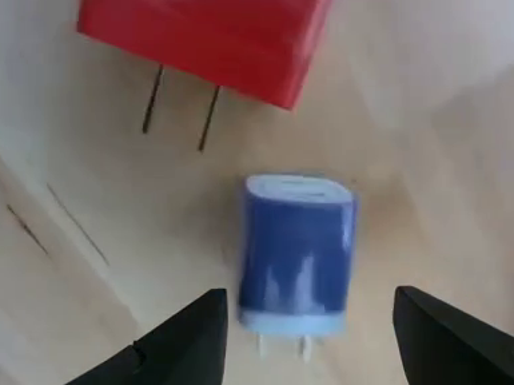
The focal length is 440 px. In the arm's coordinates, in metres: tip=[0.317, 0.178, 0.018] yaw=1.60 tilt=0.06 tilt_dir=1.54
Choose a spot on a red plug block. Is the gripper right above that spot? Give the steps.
Red plug block: pixel (204, 48)
Where the gripper would land: (322, 312)
Gap right in the picture ≈ -0.025 m
Gap up in the picture ≈ 0.061 m
Picture right, in the arm's axes = (cos(yaw), sin(yaw)) = (cos(1.60), sin(1.60)) = (-0.029, 1.000)
Picture up, in the arm's axes = (-sin(yaw), cos(yaw)) = (-1.000, -0.029)
Move = gap right · picture right + gap up · picture up = -0.025 · (-0.029, 1.000) + 0.061 · (-1.000, -0.029) = (-0.060, -0.027) m
Goal = tip + move = (0.317, 0.178) + (-0.060, -0.027) = (0.257, 0.151) m
Distance to move = √((-0.060)² + (-0.027)²) = 0.066 m
Lined up (within 0.02 m)? 0.066 ≥ 0.02, so no
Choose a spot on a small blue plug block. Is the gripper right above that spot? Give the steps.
Small blue plug block: pixel (298, 251)
Where the gripper would land: (322, 312)
Gap right in the picture ≈ -0.006 m
Gap up in the picture ≈ 0.018 m
Picture right, in the arm's axes = (cos(yaw), sin(yaw)) = (cos(1.60), sin(1.60)) = (-0.029, 1.000)
Picture up, in the arm's axes = (-sin(yaw), cos(yaw)) = (-1.000, -0.029)
Move = gap right · picture right + gap up · picture up = -0.006 · (-0.029, 1.000) + 0.018 · (-1.000, -0.029) = (-0.018, -0.007) m
Goal = tip + move = (0.317, 0.178) + (-0.018, -0.007) = (0.299, 0.171) m
Distance to move = √((-0.018)² + (-0.007)²) = 0.019 m
Lined up (within 0.02 m)? 0.019 < 0.02, so yes
